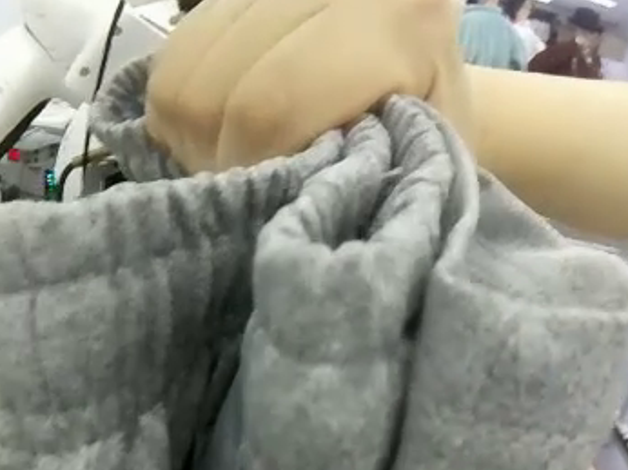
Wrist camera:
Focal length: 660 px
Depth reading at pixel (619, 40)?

5.35 m.

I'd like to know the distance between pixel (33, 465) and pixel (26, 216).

0.03 m.

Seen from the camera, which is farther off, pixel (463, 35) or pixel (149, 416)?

Pixel (463, 35).

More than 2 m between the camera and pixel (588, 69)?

Yes.

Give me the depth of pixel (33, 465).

0.08 m.

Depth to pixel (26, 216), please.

0.07 m.

